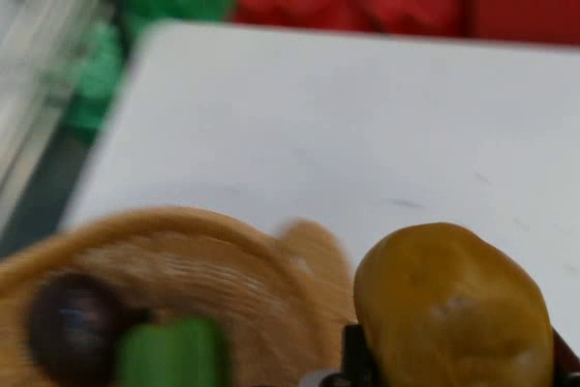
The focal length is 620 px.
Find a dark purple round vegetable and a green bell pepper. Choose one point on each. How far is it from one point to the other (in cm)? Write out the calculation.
Dark purple round vegetable: at (72, 329), depth ~ 40.5 cm
Green bell pepper: at (174, 383), depth ~ 38.5 cm
Gap across the image ~ 7.6 cm
Depth gap = 40.5 - 38.5 = 2.0 cm
Total distance = sqrt(gap across the image**2 + depth gap**2) = sqrt(7.6**2 + 2.0**2) = 7.9 cm
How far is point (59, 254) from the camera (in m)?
0.435
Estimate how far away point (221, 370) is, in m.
0.410
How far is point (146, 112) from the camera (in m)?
0.596
